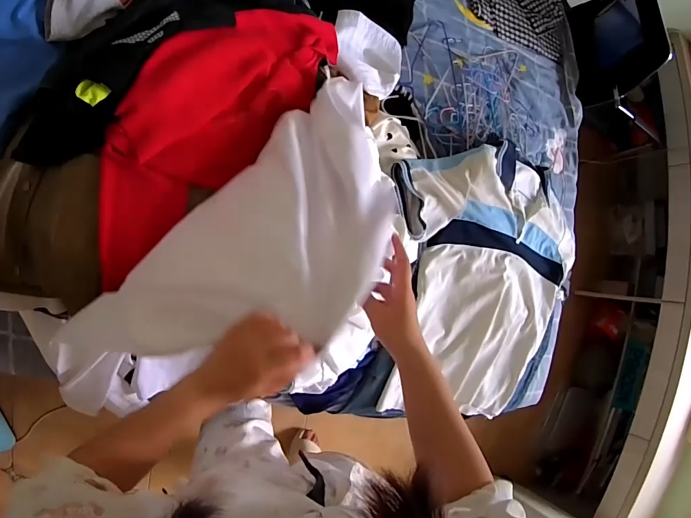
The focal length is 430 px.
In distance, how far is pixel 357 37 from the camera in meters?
0.867

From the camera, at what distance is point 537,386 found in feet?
4.151

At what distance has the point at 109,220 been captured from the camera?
1.630ft

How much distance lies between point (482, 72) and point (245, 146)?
0.784m

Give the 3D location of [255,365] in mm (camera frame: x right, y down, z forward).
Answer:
(-87, 109, 416)

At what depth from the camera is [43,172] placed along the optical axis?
0.490 metres

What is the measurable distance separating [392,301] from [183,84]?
40.0 centimetres

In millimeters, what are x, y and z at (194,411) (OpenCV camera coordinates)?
(-157, 173, 427)

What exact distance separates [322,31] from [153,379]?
748 millimetres

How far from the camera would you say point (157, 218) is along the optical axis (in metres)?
0.538

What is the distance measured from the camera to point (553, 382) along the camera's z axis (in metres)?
2.166

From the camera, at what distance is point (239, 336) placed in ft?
1.411

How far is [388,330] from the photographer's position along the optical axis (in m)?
0.504

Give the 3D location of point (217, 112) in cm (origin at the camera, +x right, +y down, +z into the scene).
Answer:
(-17.3, -20.3, 54.3)

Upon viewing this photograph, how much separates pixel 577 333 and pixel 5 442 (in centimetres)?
267.9

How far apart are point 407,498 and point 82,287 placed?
0.508 meters

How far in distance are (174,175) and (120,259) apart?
0.458 feet

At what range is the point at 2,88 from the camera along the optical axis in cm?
49.4
